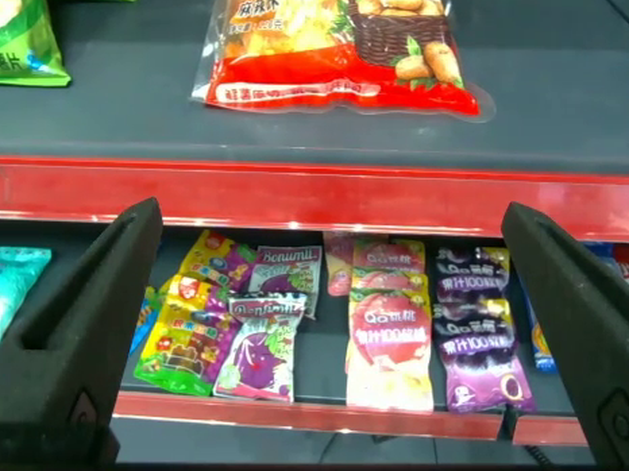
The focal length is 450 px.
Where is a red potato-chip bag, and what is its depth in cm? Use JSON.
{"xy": [316, 46], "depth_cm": 27.5}
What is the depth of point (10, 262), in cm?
69.3
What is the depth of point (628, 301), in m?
0.087
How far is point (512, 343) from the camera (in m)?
0.616
